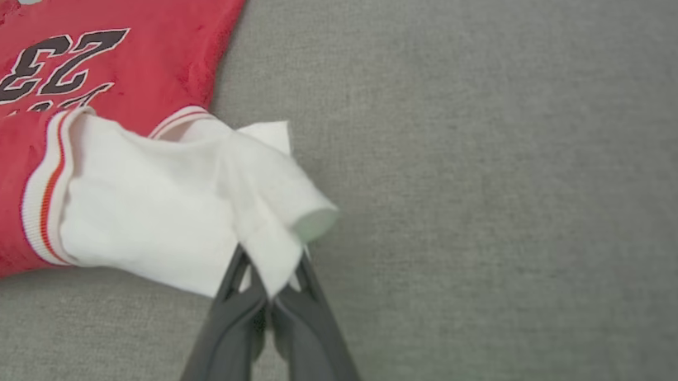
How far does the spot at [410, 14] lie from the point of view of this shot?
Approx. 255 millimeters
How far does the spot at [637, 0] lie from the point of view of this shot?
Approx. 242 millimeters
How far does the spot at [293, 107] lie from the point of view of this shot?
Approx. 211 millimeters
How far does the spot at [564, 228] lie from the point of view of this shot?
Approx. 162 millimeters
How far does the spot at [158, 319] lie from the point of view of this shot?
Approx. 151 millimeters
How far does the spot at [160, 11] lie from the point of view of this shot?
Approx. 304 millimeters
